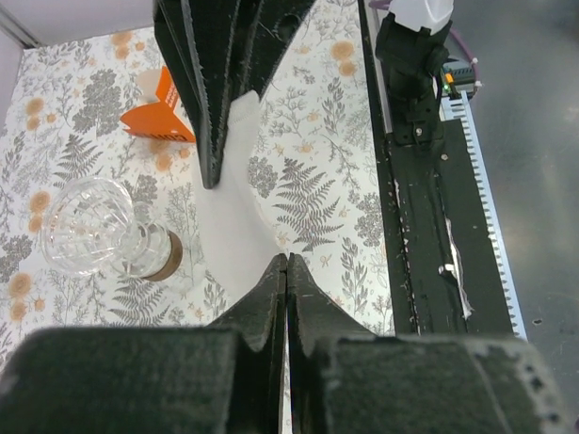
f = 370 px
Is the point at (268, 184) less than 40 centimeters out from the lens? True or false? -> False.
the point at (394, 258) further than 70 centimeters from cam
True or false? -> False.
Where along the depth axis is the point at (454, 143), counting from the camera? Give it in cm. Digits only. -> 54.0
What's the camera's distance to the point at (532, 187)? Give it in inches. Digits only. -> 19.8
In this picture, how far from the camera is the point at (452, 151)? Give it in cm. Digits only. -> 53.6
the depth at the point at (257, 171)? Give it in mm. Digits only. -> 591
